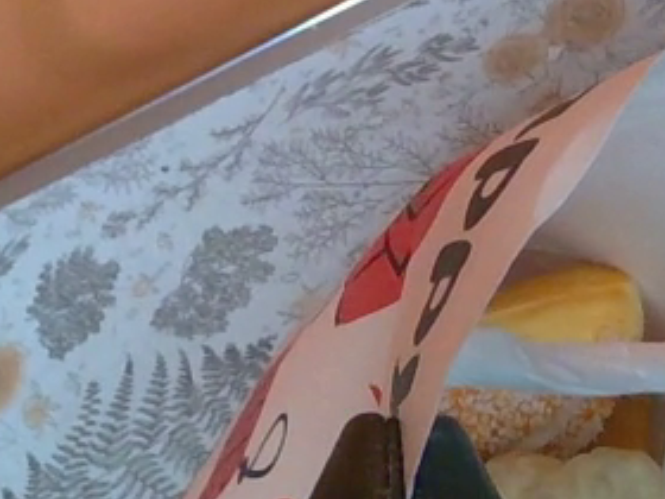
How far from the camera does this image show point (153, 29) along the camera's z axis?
53.3 centimetres

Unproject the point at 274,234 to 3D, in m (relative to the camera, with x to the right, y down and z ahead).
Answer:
(-0.028, -0.008, 0.462)

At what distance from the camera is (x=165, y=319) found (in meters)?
0.470

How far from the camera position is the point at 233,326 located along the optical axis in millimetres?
449

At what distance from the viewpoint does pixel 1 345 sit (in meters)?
0.514

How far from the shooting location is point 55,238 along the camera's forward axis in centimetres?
53.3

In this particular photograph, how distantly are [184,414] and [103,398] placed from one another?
0.164ft

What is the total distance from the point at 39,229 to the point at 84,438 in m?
0.138

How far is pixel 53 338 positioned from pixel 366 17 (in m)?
0.239

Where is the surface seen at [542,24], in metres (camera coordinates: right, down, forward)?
(0.103, -0.110, 0.442)

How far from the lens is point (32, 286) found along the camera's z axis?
524 mm

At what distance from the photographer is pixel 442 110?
0.447m

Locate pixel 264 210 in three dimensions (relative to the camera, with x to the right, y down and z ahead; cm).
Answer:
(-3.4, -2.1, 47.2)

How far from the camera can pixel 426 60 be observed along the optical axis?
0.465 meters

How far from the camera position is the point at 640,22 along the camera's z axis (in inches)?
16.40

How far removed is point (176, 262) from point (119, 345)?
0.161ft
